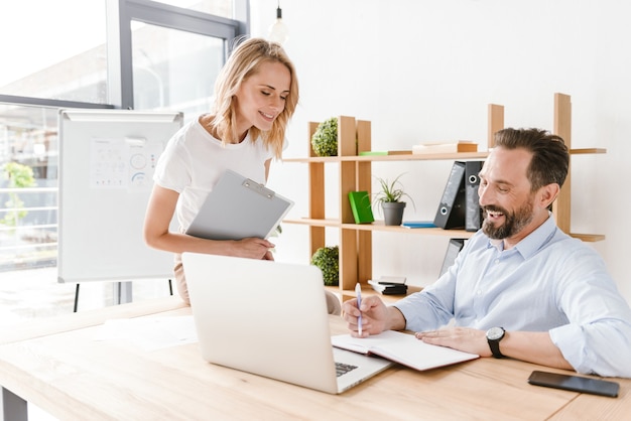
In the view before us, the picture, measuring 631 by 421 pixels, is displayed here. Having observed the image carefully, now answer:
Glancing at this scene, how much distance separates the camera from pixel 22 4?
10.8 ft

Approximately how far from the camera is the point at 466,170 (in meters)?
2.72

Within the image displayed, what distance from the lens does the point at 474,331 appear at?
133cm

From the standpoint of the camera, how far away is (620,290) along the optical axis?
258 cm

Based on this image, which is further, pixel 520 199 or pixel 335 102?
pixel 335 102

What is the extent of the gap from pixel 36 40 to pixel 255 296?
2.84 m

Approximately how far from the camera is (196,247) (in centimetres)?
179

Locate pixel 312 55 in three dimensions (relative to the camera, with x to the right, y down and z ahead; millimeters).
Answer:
(-16, -962, 3713)

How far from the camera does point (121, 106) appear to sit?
3537mm

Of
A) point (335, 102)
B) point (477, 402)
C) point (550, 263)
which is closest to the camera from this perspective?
point (477, 402)

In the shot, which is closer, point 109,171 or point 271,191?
point 271,191

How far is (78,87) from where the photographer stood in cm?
350

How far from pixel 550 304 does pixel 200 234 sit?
100 centimetres

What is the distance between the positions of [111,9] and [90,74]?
0.41 metres

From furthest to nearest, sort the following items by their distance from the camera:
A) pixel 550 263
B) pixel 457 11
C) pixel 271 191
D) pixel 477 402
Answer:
pixel 457 11 → pixel 271 191 → pixel 550 263 → pixel 477 402

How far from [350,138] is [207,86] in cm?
149

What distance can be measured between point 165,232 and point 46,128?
6.23ft

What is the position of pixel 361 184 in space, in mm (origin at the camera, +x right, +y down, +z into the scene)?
(249, -140, 3244)

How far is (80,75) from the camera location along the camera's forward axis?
11.5 ft

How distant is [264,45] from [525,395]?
1.37 metres

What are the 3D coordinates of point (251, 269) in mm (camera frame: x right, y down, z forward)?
(-123, 114, 1151)

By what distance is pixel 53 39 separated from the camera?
3.39 m
